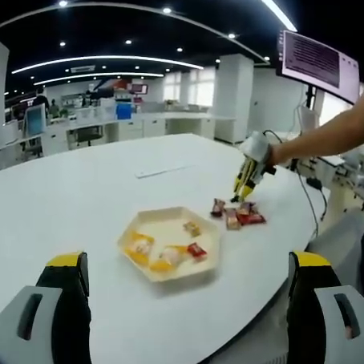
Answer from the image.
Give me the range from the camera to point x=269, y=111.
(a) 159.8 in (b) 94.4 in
a
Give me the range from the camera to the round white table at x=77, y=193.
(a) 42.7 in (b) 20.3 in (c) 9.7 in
b
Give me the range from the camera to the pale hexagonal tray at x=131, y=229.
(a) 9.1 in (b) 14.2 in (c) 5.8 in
b
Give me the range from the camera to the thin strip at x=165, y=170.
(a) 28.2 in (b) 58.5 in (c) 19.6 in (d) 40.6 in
a
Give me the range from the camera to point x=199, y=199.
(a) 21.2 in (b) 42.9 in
a
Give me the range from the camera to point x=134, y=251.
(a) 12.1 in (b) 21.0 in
a
